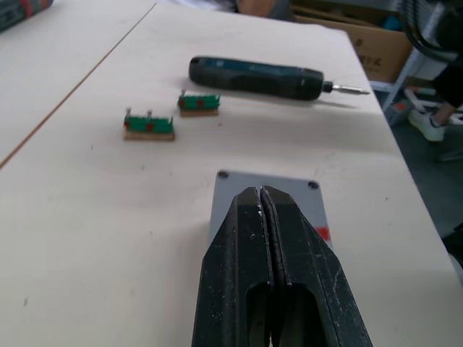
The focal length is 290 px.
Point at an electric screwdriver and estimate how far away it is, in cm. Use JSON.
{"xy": [299, 83], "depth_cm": 35.9}
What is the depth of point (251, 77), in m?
0.361
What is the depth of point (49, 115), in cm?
29.2
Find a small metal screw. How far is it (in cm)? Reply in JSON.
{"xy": [312, 184], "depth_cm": 19.8}
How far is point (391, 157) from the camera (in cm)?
32.0
